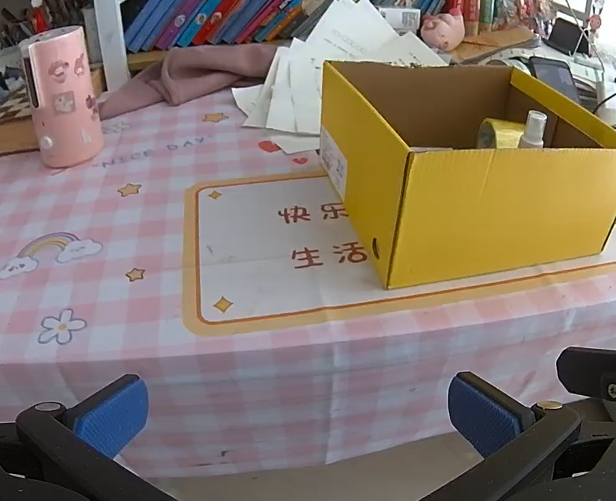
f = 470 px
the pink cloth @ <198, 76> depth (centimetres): 70
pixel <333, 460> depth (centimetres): 42
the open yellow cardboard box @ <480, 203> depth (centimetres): 32
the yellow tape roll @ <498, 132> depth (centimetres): 42
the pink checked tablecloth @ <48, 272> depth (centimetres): 37
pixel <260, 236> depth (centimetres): 41
